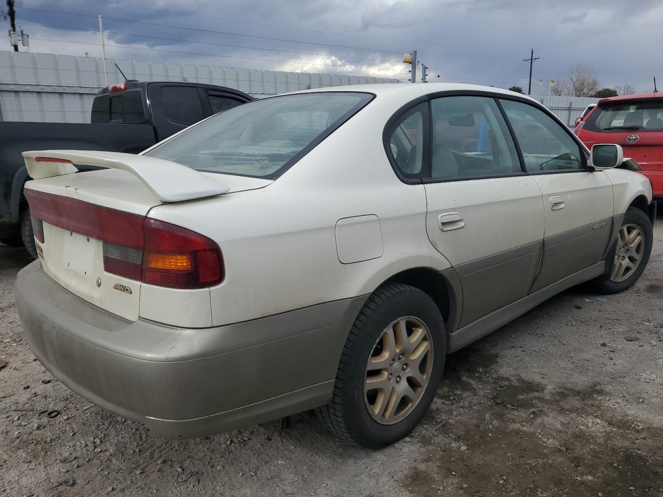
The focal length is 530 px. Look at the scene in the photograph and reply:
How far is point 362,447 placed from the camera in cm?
226

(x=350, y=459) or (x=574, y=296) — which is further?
(x=574, y=296)

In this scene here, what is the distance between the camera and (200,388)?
168cm

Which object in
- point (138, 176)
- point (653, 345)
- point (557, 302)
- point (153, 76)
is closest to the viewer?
point (138, 176)

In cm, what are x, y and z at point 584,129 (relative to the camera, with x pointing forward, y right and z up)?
(727, 350, 165)

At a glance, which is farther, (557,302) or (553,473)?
(557,302)

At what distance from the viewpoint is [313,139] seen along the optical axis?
2174 mm

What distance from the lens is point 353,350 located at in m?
2.05

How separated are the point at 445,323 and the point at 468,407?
454 mm

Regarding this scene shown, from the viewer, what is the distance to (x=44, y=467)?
223cm

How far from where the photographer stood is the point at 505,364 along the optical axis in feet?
10.5

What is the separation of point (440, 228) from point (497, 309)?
833 mm

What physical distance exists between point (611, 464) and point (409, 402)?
2.87 ft

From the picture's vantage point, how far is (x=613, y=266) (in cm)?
422

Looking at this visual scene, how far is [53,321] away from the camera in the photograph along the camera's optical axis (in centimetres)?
199

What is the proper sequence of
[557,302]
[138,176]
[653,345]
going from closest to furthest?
[138,176], [653,345], [557,302]

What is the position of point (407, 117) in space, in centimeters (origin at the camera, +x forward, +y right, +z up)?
(248, 36, 62)

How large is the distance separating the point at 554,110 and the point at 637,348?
27819mm

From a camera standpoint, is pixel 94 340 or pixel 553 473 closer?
pixel 94 340

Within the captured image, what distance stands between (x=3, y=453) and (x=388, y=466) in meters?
1.69

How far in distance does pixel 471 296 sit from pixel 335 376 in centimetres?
97

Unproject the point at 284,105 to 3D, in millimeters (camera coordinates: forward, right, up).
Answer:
(2768, -250, 755)

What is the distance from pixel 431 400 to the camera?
253cm
